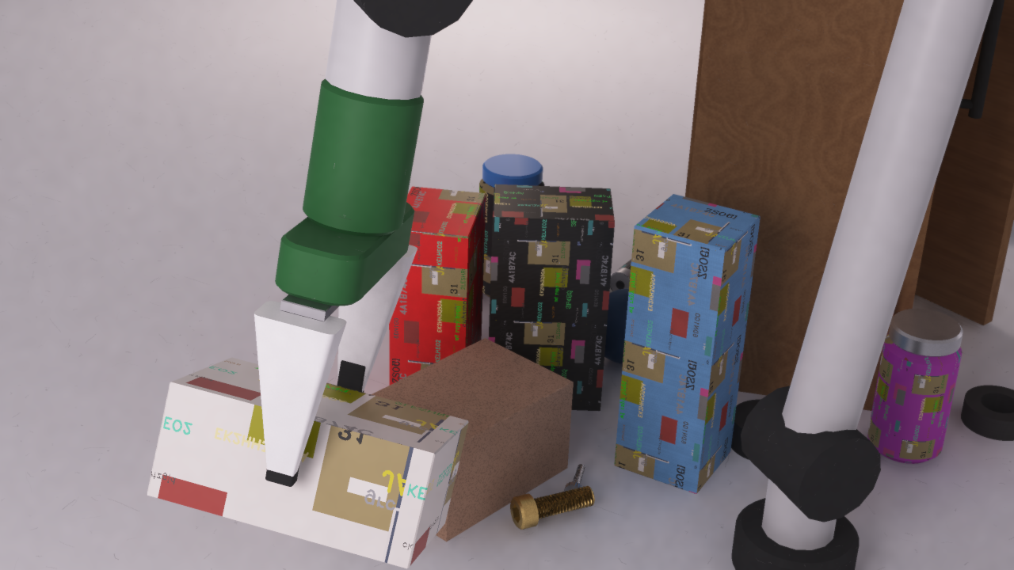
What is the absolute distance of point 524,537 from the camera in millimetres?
1104

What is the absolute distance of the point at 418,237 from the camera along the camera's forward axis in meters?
1.177

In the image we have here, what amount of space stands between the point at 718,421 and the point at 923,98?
0.344 m

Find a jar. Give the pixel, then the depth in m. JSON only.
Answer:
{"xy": [916, 385], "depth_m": 1.169}

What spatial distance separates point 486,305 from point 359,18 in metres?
0.684

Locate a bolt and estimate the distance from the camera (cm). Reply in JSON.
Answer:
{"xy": [548, 506], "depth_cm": 111.1}

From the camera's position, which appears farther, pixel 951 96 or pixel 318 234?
pixel 951 96

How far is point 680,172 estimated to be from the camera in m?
1.718

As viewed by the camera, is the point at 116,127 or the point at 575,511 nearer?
the point at 575,511

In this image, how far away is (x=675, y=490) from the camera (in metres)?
1.164

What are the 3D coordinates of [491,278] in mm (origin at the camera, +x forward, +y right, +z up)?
(1203, -12, 5)

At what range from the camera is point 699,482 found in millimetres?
1157

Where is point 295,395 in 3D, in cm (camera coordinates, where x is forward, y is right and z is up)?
(77.1, -10.9, -5.7)

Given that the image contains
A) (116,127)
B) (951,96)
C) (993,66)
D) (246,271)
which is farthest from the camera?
(116,127)

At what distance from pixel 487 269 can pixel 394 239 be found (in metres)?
0.593

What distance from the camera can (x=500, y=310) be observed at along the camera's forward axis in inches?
47.90

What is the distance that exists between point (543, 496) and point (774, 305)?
276mm

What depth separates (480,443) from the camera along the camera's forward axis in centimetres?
108.4

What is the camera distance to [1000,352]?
4.510ft
